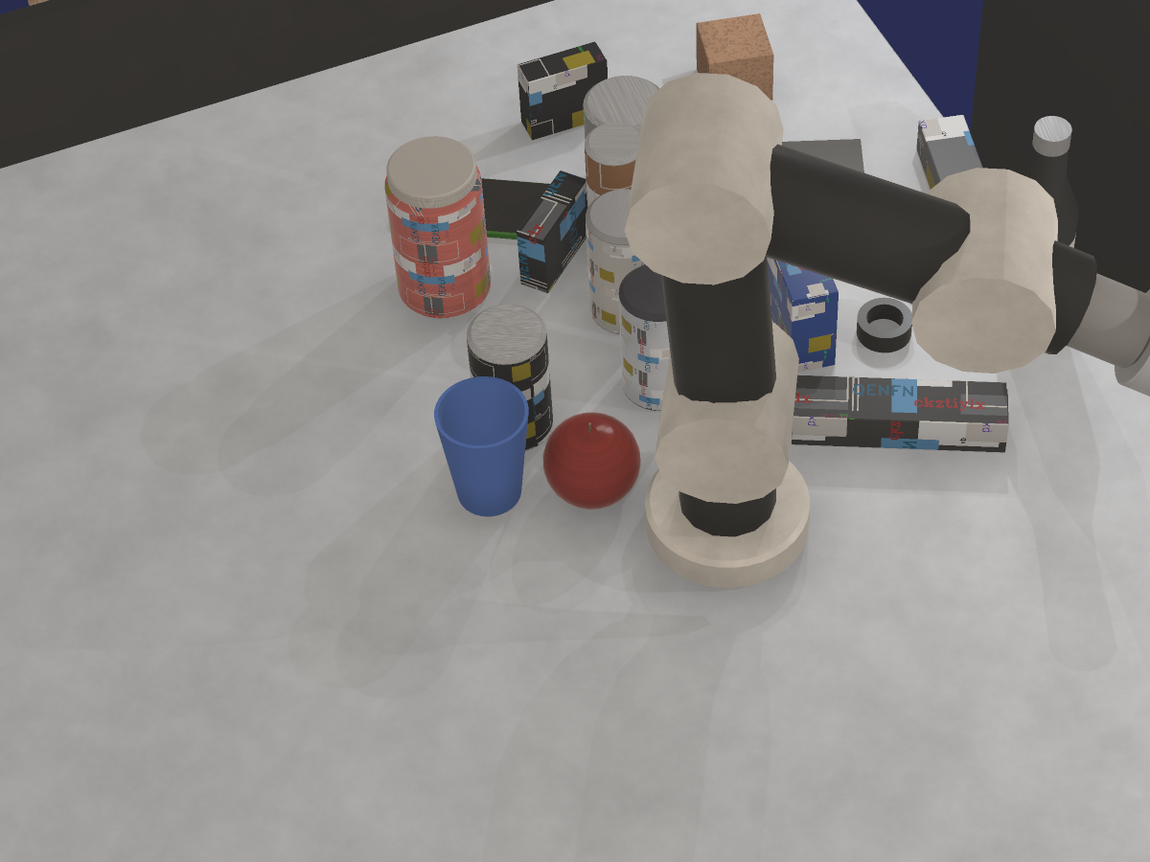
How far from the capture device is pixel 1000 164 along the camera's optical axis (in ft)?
9.882

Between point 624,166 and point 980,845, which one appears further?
point 624,166

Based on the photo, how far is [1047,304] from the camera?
1913 millimetres

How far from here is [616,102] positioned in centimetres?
239.2

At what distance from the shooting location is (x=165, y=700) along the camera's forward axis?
212.9 cm

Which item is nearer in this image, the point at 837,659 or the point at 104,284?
the point at 837,659

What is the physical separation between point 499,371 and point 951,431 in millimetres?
381

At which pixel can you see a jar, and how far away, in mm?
(438, 227), 2287 mm

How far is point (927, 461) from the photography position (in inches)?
88.78

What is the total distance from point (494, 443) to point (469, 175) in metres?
0.261

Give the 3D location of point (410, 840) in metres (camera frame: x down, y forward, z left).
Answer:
(0.310, 2.037, 0.124)

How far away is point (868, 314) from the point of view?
2.346 metres

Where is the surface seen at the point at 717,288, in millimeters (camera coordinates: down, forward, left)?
(-103, 1947, -103)

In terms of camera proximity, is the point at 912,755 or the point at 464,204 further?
the point at 464,204

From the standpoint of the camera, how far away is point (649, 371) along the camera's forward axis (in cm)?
225.9

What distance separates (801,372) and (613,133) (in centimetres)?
26.3

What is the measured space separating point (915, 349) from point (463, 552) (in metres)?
0.441

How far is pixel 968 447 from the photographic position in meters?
2.256
